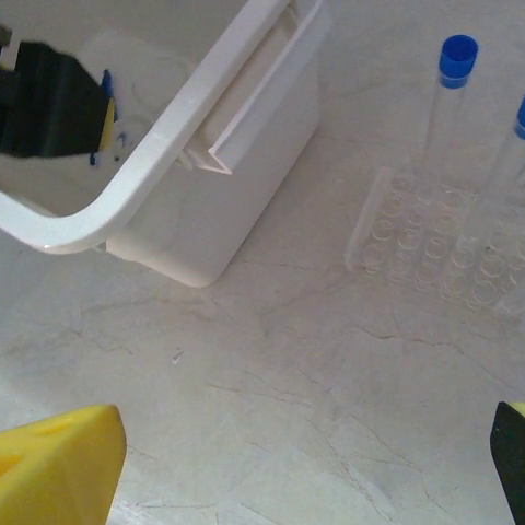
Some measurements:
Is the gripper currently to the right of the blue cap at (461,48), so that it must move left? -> no
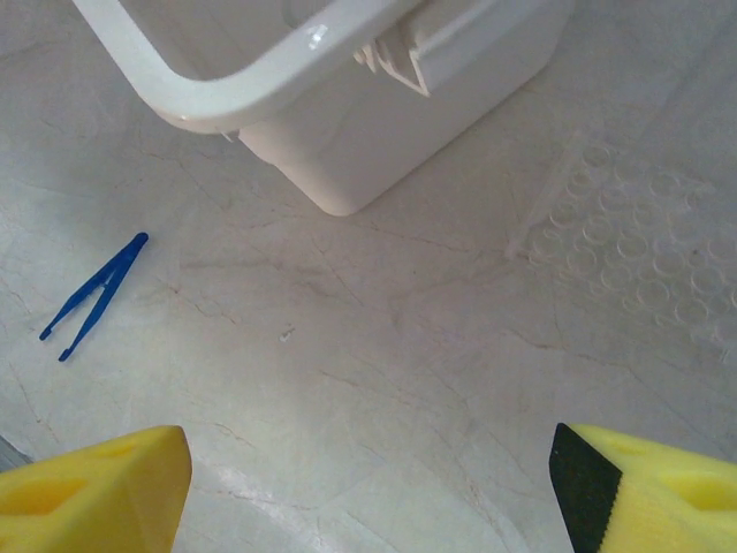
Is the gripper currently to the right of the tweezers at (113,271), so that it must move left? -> yes
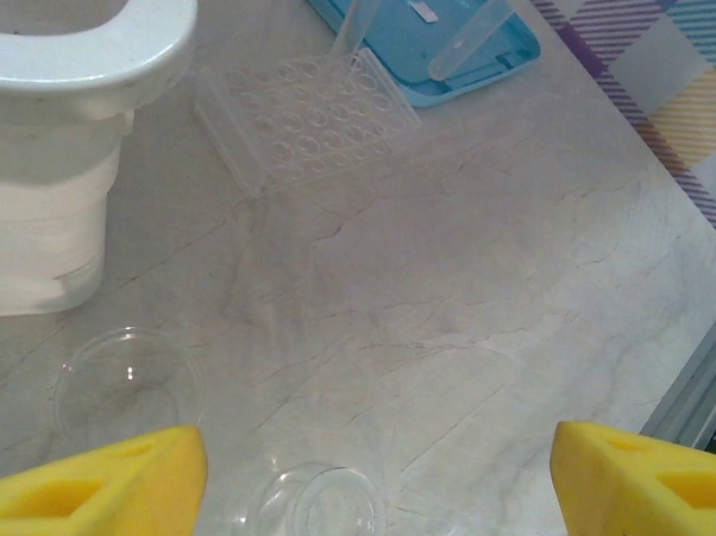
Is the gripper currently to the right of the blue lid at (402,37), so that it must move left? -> no
